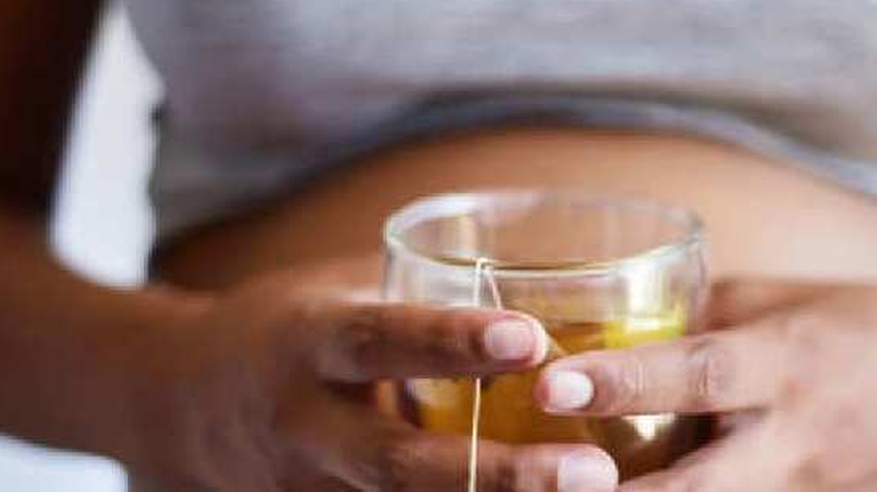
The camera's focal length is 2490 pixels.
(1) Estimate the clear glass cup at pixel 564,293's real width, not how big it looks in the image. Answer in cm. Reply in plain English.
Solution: I'd put it at 8.1 centimeters.
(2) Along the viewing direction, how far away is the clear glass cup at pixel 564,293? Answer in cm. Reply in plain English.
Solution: Roughly 62.2 centimeters from the viewpoint.
